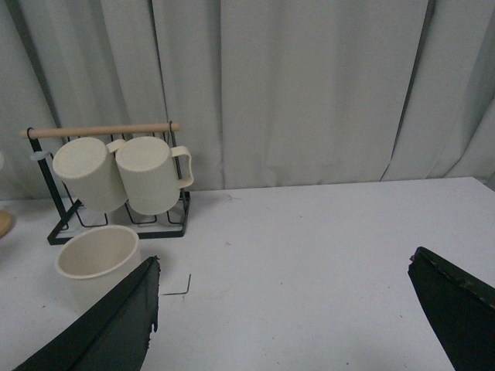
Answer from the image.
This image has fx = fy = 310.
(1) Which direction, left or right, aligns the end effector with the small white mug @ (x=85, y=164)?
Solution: left
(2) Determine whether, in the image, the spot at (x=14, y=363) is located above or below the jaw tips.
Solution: below
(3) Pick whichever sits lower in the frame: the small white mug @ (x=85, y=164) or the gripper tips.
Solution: the gripper tips
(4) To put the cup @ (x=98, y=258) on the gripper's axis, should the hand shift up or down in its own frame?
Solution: down
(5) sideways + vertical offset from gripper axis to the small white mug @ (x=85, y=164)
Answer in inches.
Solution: left: 9.2, down: 4.4
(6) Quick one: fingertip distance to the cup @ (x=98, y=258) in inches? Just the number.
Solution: 15.2
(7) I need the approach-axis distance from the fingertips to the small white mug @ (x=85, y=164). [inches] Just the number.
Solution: 12.1
